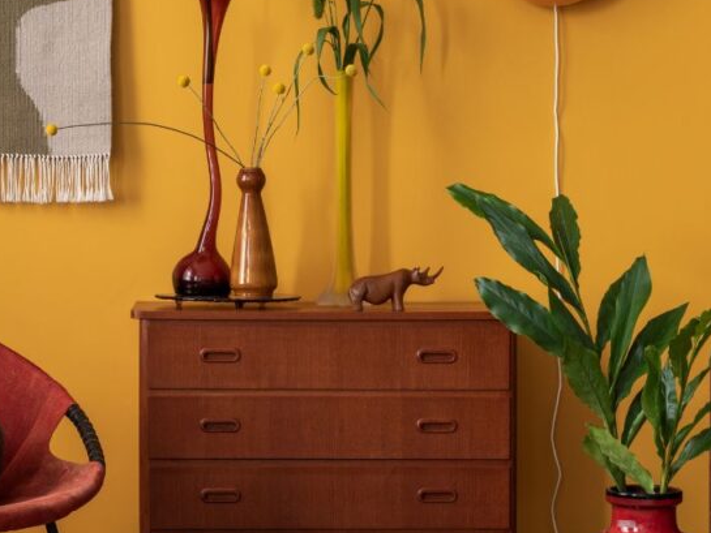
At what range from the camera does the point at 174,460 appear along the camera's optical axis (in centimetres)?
324

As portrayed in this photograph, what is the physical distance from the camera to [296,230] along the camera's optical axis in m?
3.65

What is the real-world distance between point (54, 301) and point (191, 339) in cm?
54

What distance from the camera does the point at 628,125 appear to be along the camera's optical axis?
3.70 m

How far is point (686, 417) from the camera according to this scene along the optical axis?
3604mm

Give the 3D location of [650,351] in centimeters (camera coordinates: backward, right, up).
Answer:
(-283, 54, -15)

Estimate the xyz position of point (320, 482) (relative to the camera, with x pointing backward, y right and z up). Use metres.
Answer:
(-3.28, -0.08, -0.47)

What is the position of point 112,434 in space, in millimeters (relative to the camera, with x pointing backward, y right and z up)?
(-3639, -590, -410)

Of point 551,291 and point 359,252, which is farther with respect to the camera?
point 359,252

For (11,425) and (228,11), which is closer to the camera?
(11,425)

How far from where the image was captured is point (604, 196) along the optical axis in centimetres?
370

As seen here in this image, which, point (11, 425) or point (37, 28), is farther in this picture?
point (37, 28)

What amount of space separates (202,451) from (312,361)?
31 cm

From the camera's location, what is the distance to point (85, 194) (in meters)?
3.59

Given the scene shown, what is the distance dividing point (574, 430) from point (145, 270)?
3.63ft

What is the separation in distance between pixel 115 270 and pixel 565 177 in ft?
3.64

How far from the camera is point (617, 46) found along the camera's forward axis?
12.1 feet

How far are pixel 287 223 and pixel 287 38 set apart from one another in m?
0.45

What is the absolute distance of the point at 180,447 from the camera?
3.24 m

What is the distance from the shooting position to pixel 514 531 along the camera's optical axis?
131 inches

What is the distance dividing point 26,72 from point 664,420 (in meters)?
1.71
